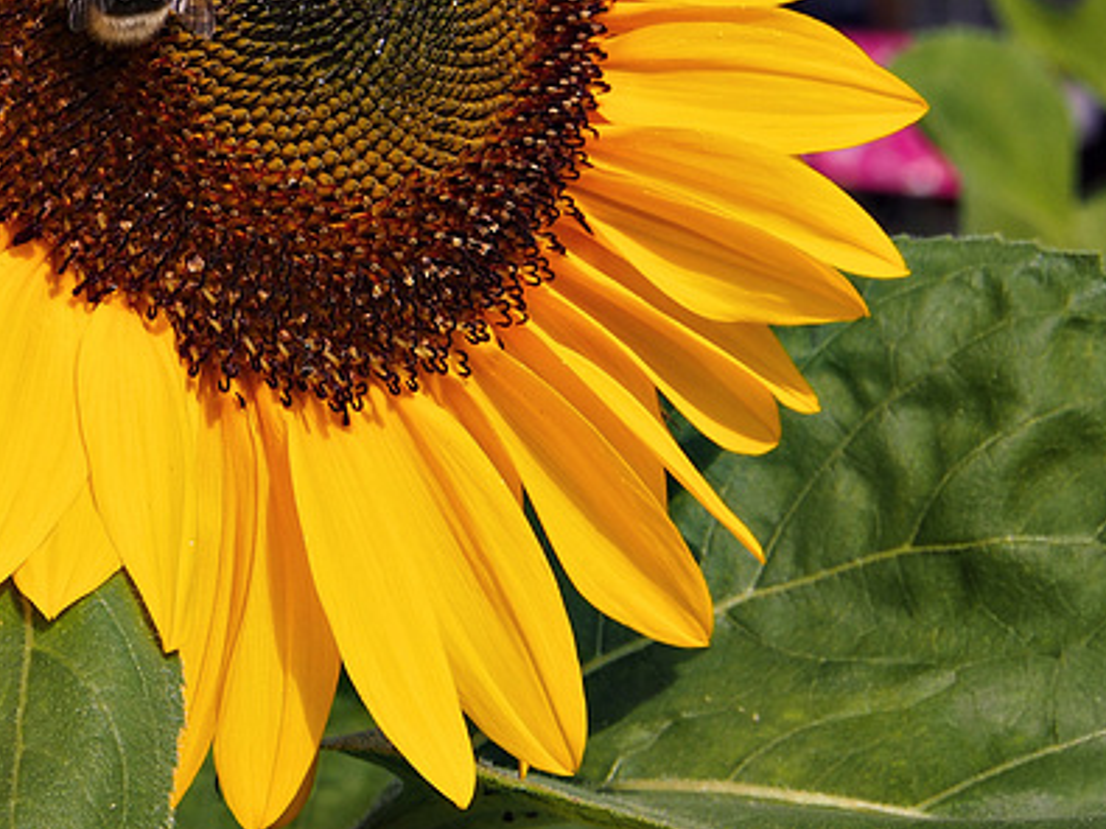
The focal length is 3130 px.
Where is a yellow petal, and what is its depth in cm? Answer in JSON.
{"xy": [275, 651], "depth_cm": 26.9}
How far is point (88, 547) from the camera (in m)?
0.258
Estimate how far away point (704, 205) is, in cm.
28.5
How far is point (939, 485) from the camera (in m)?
0.296
